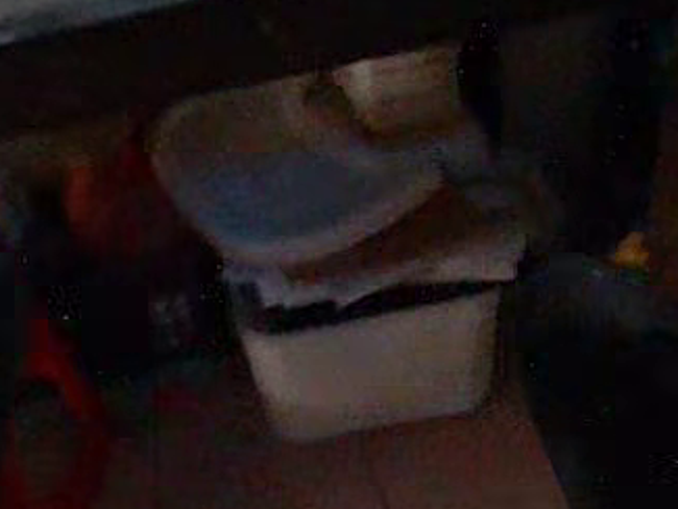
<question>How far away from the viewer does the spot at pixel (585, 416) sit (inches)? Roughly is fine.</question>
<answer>Roughly 3 in.</answer>
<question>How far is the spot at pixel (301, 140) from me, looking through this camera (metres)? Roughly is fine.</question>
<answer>1.07 m.</answer>
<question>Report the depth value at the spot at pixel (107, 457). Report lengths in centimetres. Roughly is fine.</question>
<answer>107 cm or so.</answer>
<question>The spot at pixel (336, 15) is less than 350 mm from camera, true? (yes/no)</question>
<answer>No.</answer>
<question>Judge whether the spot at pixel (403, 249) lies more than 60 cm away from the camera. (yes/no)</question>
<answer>Yes.</answer>
